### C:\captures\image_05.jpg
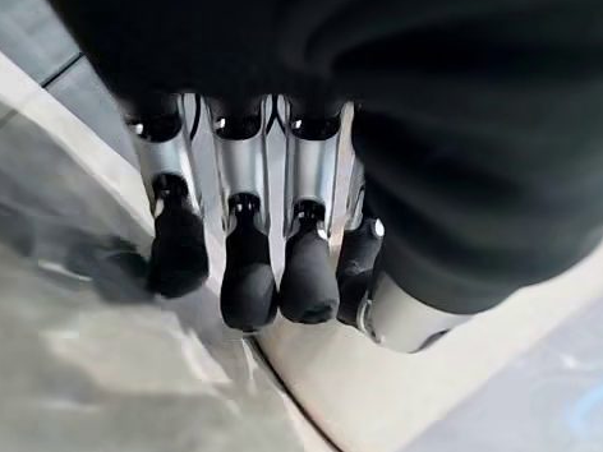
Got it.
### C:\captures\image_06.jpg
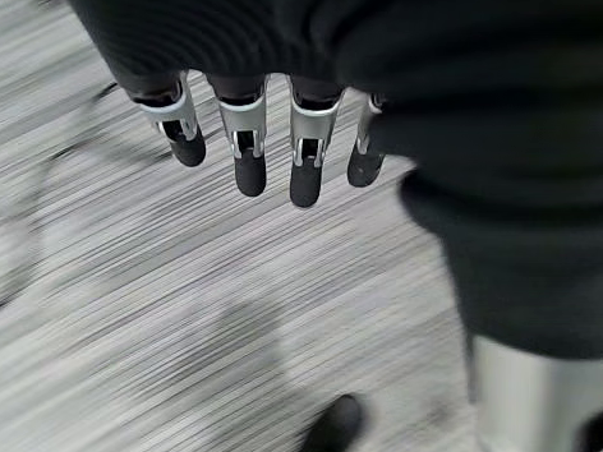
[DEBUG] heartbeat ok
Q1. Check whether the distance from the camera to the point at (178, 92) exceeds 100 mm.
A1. Yes.

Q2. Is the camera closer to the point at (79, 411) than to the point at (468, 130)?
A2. No.

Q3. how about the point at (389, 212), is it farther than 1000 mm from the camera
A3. No.

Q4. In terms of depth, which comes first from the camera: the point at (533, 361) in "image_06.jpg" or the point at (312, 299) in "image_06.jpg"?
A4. The point at (533, 361) in "image_06.jpg".

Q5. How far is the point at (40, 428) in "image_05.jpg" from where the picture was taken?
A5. About 63 mm.

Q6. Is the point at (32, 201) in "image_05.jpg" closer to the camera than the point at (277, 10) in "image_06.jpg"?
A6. No.

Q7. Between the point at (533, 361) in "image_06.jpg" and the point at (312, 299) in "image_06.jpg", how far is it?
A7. About 506 mm.

